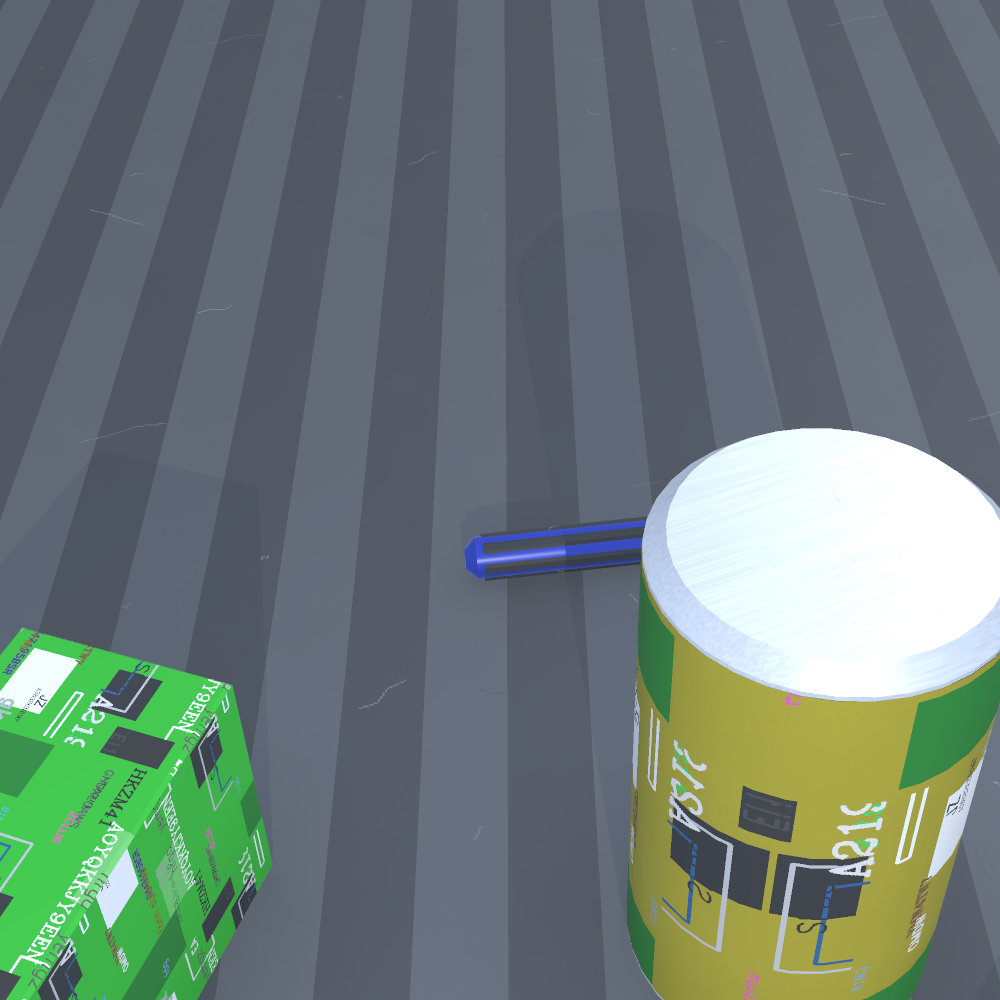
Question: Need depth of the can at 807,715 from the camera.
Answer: Maybe 9.7 inches.

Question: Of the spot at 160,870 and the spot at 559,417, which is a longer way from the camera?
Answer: Probably the spot at 559,417.

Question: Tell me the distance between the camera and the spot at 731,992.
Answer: That's 12.1 inches.

